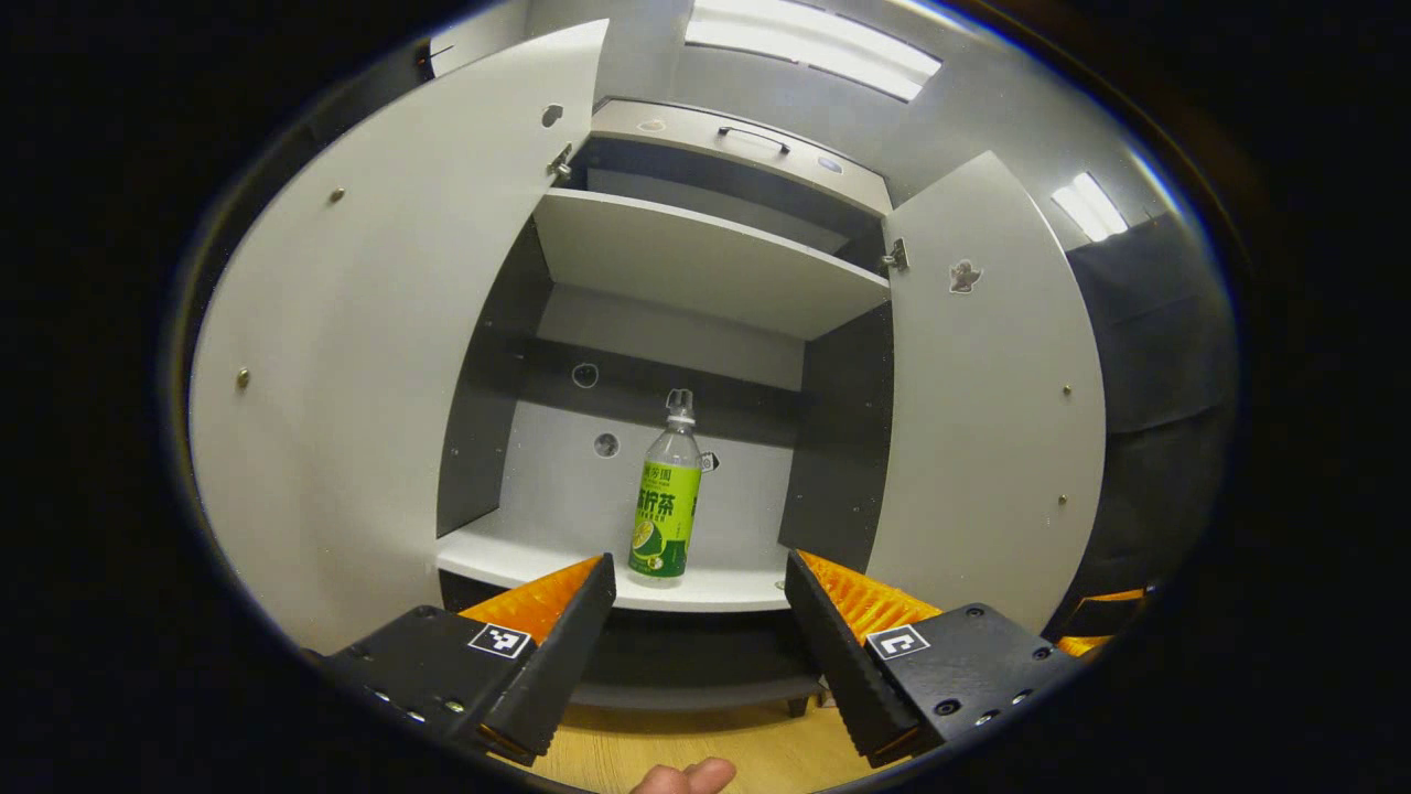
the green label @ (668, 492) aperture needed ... 2.1 in
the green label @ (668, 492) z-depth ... 12.2 in
